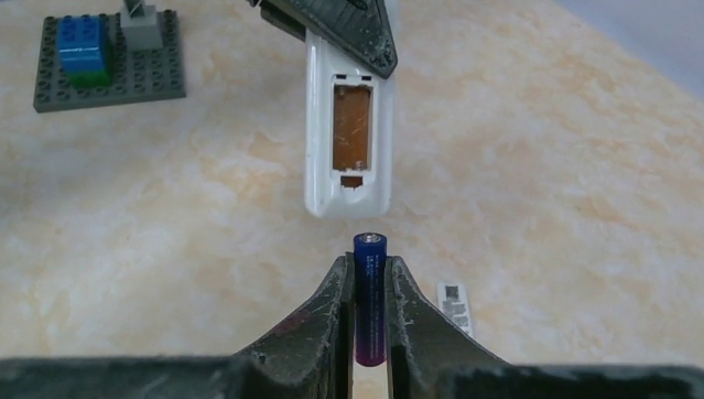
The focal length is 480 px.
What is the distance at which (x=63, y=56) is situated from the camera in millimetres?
431

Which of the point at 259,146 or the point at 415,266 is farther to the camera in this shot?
the point at 259,146

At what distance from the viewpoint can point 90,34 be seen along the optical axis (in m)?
0.436

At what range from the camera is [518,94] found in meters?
0.516

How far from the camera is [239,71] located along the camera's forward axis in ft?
1.638

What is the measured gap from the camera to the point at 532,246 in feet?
1.325

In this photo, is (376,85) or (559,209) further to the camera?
(559,209)

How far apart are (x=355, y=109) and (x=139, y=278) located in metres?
0.219

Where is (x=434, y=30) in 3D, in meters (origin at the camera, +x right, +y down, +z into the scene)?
(0.100, -0.204, 0.570)

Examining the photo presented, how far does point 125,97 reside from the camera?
1.492 feet

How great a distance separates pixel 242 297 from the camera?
1.180ft

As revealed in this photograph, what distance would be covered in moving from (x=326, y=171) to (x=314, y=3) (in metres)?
0.084

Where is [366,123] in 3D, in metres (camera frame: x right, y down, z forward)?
(0.008, -0.041, 0.258)

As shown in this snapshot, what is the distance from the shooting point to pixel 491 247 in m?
0.400

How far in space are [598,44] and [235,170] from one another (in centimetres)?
47.8

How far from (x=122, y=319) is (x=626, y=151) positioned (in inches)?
19.18

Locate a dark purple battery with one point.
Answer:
(369,292)

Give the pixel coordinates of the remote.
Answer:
(350, 146)

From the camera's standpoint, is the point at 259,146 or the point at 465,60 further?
the point at 465,60

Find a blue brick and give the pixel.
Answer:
[80, 43]
